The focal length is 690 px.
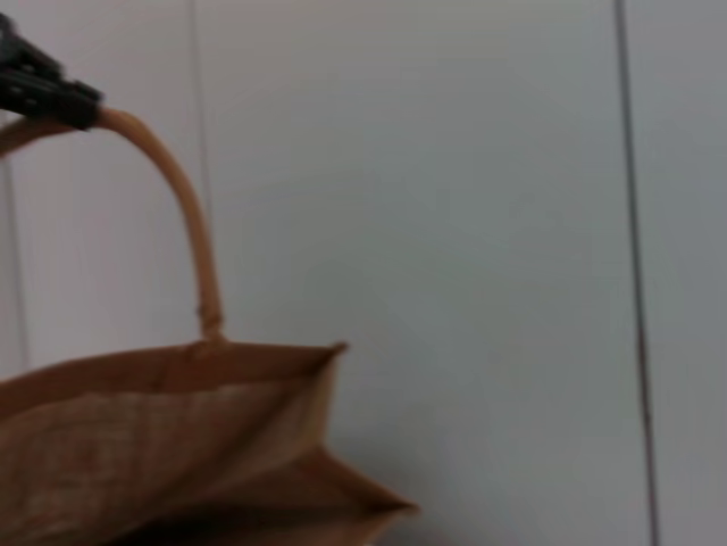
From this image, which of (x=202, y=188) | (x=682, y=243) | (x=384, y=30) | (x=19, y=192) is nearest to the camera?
(x=682, y=243)

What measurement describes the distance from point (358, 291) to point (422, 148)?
132 mm

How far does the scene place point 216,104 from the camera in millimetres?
673

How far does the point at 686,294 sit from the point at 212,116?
0.463m

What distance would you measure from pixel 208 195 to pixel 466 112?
0.982 ft

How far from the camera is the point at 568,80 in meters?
0.455

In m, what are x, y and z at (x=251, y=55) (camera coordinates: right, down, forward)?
(-0.110, -0.203, 0.639)

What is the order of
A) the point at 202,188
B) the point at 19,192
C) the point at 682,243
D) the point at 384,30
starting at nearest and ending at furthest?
the point at 682,243, the point at 384,30, the point at 202,188, the point at 19,192

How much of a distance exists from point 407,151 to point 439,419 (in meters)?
0.212

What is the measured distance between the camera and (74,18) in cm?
81.4

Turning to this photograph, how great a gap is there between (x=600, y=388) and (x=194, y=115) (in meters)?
0.468

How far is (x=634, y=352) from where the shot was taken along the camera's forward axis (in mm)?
438

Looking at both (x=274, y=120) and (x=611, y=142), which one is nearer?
(x=611, y=142)

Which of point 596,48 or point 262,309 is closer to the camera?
point 596,48

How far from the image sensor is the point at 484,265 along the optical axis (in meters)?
0.505

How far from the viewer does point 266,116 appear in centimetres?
63.3

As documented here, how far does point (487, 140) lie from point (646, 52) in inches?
4.63

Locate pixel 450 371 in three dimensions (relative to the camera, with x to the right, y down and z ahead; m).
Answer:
(0.061, 0.074, 0.531)

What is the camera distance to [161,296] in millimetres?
759

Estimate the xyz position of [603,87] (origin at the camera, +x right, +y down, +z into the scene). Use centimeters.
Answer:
(14.8, -12.0, 44.1)

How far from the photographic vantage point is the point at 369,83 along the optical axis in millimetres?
559

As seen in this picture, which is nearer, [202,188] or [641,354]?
[641,354]

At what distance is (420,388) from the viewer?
55.1cm
